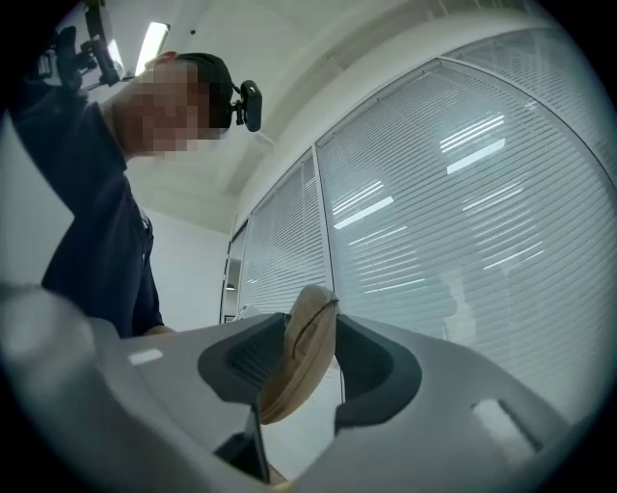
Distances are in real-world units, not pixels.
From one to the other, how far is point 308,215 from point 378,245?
488 millimetres

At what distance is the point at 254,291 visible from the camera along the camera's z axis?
42.94 inches

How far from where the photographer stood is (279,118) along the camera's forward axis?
68.79 inches

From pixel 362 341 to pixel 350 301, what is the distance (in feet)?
1.57

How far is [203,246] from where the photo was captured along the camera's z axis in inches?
82.08

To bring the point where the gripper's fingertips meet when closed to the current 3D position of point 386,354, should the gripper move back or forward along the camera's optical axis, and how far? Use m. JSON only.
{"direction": "back", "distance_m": 0.053}

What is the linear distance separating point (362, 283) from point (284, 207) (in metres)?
0.87

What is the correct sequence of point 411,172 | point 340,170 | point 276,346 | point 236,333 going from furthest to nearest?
point 340,170 > point 411,172 > point 276,346 > point 236,333

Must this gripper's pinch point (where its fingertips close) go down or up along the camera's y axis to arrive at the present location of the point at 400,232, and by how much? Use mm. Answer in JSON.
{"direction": "up", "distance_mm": 89}

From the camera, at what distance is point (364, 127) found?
2.386 feet

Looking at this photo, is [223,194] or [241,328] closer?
[241,328]

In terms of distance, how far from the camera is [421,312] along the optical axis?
1.059 feet

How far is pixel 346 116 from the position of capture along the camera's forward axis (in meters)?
0.87

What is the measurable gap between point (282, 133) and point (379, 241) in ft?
7.68

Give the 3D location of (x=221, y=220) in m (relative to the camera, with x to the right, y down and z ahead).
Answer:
(-1.613, -0.406, 2.401)

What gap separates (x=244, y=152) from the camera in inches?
82.34

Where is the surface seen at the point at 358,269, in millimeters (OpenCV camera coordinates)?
(183, 98, 526)

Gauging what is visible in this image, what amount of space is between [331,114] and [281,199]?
0.91 metres

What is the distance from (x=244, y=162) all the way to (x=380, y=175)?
2.48 m

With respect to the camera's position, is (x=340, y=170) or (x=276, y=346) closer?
(x=276, y=346)

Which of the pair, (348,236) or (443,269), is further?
(348,236)

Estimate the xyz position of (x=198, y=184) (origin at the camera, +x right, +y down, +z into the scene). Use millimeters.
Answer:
(-2161, -1143, 2297)

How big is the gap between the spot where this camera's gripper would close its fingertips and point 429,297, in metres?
0.41

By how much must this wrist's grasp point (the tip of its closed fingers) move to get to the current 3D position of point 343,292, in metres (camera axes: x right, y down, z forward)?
(0.140, 0.138, 0.433)

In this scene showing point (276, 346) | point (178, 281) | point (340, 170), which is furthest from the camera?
point (178, 281)

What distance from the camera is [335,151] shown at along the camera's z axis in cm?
86.7

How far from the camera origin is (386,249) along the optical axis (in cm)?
46.7
